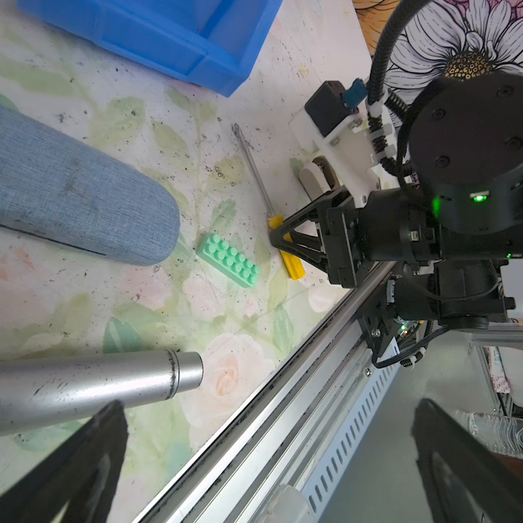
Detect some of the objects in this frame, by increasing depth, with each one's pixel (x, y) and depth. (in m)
- blue plastic bin: [215, 45], 0.232 m
- green toy brick: [214, 250], 0.246 m

